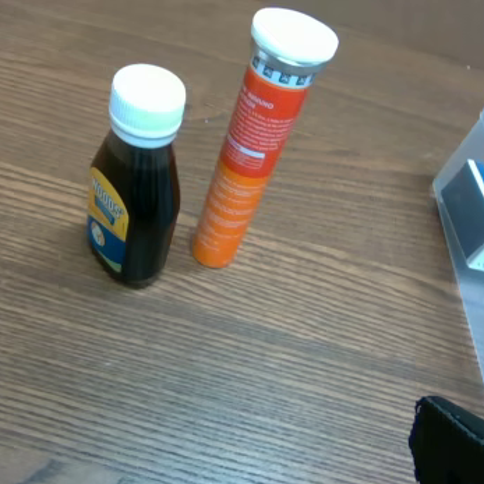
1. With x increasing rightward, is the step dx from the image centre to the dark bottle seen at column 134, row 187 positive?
No
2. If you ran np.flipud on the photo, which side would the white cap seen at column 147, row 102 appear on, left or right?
Left
